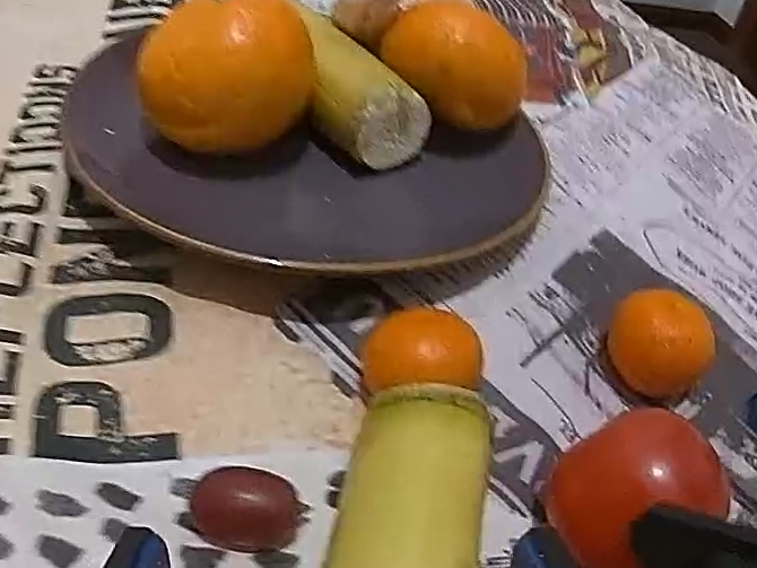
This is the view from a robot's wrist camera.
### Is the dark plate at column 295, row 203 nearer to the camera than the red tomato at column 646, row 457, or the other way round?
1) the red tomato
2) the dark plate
1

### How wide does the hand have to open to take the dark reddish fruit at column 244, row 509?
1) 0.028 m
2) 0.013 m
1

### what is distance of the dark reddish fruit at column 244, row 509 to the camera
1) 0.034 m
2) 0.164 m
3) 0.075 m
2

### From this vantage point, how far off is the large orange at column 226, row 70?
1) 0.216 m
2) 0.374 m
1

